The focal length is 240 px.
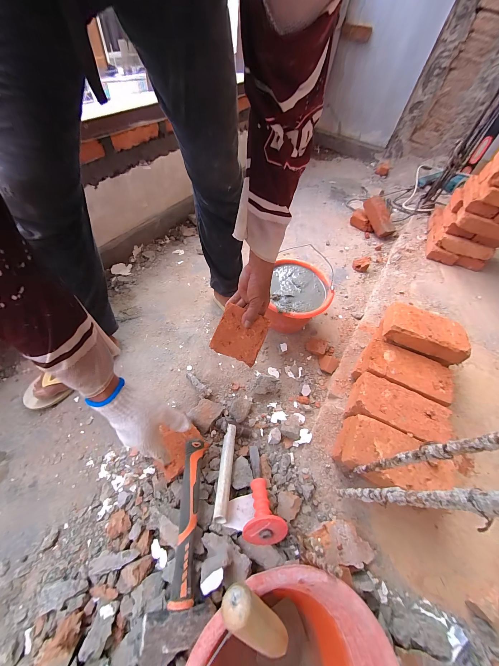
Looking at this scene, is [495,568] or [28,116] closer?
[28,116]

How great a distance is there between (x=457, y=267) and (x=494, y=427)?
2.337ft

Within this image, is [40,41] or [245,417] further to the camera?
[245,417]

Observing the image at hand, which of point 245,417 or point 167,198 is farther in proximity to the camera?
point 167,198

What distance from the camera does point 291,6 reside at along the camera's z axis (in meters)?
0.207

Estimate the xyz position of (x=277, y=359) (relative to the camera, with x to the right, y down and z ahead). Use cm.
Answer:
(9.0, 8.2, 76.9)

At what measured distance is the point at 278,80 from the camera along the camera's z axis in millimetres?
254

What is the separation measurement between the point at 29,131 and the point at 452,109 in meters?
2.250

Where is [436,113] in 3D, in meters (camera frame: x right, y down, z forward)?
(1.206, -1.412, 1.571)

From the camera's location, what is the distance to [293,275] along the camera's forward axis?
2.615 ft

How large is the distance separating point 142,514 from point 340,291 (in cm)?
92.9

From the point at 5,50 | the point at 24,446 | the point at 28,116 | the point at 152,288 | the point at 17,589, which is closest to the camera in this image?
the point at 5,50

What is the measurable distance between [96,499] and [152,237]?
92.3 centimetres

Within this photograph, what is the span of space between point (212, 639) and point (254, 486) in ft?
0.782

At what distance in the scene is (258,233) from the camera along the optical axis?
1.394 ft

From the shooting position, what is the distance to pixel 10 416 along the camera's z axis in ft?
1.998

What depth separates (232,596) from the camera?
0.240 m

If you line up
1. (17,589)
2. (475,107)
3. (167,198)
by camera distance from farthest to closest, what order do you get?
1. (475,107)
2. (167,198)
3. (17,589)

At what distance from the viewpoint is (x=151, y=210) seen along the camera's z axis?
98.5cm

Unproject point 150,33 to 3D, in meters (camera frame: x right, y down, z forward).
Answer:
(-0.148, -0.446, 0.363)

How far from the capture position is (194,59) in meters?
0.377

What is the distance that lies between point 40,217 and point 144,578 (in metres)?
0.653

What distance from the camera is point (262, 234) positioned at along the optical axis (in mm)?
421
